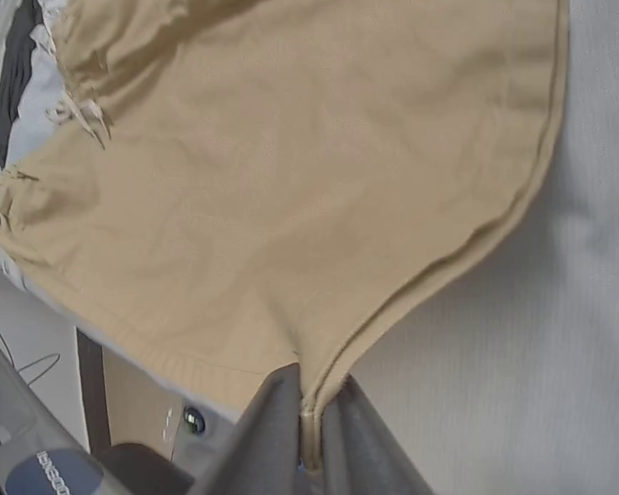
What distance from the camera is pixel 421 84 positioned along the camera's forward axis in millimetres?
161

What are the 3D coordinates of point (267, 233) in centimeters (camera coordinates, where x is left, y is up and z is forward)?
(2.4, 0.8, 20.9)

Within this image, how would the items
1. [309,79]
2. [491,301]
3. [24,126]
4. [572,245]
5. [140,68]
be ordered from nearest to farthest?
[572,245] < [491,301] < [309,79] < [140,68] < [24,126]

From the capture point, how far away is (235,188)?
0.740ft

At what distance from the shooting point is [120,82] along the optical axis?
30.2 centimetres

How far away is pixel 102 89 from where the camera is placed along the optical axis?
0.314m

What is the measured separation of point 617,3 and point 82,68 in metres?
0.447

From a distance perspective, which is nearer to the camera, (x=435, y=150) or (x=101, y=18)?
(x=435, y=150)

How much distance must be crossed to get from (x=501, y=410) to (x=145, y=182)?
0.277 metres

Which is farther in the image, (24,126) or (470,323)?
(24,126)

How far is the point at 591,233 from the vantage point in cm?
13.1

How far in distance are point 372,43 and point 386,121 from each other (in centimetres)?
4.6

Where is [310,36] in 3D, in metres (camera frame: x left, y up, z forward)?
(-0.001, 0.124, 0.196)

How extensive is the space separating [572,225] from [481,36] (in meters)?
0.092

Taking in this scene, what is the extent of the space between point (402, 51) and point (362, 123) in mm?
42

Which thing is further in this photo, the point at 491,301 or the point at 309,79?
the point at 309,79

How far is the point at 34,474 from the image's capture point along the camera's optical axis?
0.747 feet

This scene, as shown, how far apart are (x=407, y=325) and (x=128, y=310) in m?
0.183

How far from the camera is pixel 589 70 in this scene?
4.72 inches

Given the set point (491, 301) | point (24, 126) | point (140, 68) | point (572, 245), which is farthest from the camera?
point (24, 126)

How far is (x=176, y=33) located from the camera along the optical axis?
253mm

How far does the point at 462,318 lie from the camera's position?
16.6cm

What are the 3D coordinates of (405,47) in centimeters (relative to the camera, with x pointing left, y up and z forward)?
(-4.8, 9.7, 16.3)
